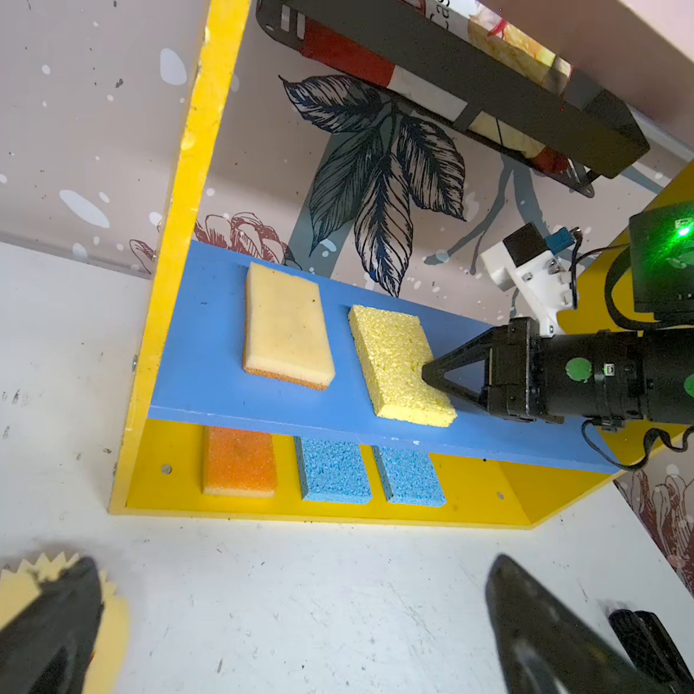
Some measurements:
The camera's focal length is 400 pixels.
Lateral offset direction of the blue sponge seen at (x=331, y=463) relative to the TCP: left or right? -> Looks like right.
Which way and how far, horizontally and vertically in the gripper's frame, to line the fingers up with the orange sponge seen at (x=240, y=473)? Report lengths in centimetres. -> You'd move 4.4 centimetres to the left and 18.2 centimetres down.
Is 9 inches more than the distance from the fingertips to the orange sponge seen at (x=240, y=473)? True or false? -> false
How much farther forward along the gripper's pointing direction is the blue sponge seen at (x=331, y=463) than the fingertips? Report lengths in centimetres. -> Approx. 27.0 centimetres.
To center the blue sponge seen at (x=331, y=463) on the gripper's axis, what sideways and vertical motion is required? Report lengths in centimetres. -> To line the gripper up with the blue sponge seen at (x=331, y=463) in its own frame, it should move 4.7 centimetres to the right and 21.1 centimetres down.
